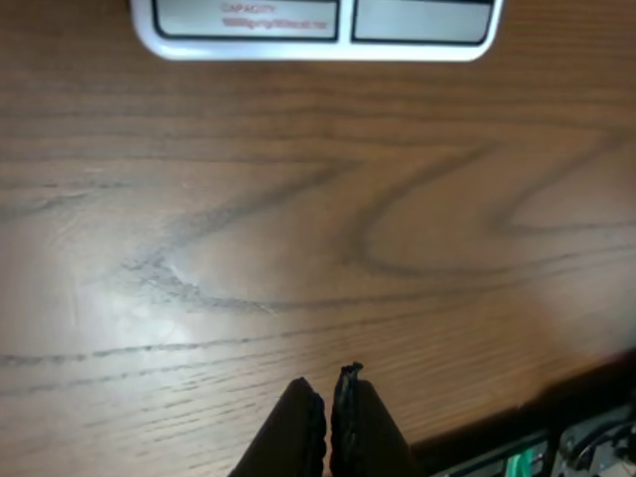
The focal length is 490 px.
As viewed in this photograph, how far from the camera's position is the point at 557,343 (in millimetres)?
343

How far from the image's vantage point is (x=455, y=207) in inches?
10.25

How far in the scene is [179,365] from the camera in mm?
230

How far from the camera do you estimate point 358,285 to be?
254mm

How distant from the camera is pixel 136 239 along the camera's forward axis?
20.0 cm

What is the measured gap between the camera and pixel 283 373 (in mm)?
256

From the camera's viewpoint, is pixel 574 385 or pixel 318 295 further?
pixel 574 385

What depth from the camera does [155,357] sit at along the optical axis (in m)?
0.223

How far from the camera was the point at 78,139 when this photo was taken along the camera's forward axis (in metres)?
0.179

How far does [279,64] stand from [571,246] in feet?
0.745

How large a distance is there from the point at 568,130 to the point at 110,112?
0.239 meters

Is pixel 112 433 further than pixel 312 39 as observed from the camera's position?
Yes

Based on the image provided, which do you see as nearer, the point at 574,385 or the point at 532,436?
the point at 532,436

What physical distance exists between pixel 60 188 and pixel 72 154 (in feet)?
0.046

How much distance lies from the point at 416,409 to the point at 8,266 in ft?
0.787

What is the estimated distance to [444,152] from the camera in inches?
9.62

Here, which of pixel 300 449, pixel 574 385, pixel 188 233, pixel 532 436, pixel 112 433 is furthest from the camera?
pixel 574 385

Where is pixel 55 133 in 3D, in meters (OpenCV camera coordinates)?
(-0.094, -0.038, 0.175)

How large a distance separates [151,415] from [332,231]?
0.406 feet

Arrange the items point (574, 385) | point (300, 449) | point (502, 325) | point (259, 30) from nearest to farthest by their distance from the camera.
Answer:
point (300, 449) < point (259, 30) < point (502, 325) < point (574, 385)

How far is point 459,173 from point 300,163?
90 millimetres

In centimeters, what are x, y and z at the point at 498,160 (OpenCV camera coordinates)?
(9.8, -4.2, 26.0)

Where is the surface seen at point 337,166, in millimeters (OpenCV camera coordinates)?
(9, -33, 224)
